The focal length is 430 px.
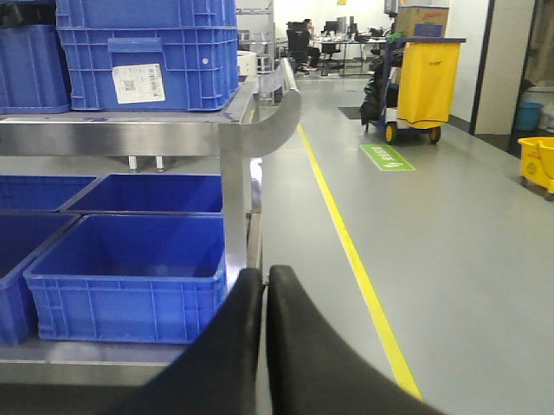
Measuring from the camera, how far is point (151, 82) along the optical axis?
0.86m

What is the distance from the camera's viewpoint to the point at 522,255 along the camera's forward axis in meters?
2.06

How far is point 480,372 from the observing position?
1.36 meters

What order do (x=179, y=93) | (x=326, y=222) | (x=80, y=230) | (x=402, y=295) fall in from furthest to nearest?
(x=326, y=222) → (x=402, y=295) → (x=80, y=230) → (x=179, y=93)

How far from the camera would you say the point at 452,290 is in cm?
178.0

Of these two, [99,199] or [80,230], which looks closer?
[80,230]

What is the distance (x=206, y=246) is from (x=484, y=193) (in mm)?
2261

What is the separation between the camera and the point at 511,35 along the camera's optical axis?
396.0 cm

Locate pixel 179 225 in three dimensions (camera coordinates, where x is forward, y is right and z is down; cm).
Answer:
(118.2, -24.6, 10.2)

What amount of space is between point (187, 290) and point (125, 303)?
14.0 cm

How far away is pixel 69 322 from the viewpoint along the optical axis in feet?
3.06

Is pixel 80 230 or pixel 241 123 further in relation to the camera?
pixel 80 230

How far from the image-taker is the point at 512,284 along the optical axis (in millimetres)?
1831

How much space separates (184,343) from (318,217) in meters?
1.59

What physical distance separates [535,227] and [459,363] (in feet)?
4.26

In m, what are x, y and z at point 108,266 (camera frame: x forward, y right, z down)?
(1.220, -0.455, 0.223)

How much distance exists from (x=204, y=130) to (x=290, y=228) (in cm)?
165.0

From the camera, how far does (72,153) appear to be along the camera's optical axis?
28.38 inches

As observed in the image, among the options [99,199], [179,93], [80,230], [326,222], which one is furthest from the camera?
[326,222]

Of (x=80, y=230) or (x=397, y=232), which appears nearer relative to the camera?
(x=80, y=230)

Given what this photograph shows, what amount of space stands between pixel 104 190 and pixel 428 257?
147.7cm

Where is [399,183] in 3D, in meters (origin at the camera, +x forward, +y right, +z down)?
(2.962, 0.901, -0.032)

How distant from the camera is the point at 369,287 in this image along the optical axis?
1.80m
